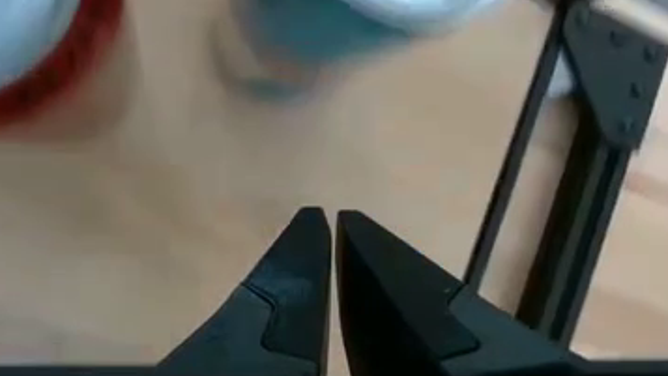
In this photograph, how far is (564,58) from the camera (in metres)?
0.301

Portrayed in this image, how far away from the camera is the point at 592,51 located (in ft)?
0.984

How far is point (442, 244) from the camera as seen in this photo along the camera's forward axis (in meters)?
0.260

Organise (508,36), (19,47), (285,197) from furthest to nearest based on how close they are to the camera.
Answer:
1. (508,36)
2. (285,197)
3. (19,47)

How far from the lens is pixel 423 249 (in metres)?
0.258

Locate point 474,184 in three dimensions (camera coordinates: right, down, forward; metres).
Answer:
(0.059, -0.002, 0.264)

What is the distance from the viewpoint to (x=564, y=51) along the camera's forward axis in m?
0.300

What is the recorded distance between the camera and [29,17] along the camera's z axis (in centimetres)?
10.2

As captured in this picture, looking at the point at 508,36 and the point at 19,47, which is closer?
the point at 19,47

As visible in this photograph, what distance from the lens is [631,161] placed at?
0.332 metres

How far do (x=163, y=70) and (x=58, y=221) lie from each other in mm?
69

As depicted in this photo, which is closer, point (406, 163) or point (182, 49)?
point (182, 49)

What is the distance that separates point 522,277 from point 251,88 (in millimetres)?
168

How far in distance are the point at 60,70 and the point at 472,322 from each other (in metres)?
0.086

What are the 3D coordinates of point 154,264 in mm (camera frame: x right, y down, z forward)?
(-68, 29, 229)

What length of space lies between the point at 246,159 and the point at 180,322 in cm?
6.7

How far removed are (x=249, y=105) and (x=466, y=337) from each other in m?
0.183

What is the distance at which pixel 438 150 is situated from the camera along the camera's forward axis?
25.8 centimetres

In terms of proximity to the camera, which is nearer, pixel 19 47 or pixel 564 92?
pixel 19 47

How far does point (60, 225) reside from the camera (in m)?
0.219

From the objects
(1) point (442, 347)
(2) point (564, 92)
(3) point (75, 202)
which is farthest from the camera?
(2) point (564, 92)

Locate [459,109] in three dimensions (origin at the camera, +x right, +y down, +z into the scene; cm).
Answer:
(5.3, -3.4, 26.1)

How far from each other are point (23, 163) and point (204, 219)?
7.0cm
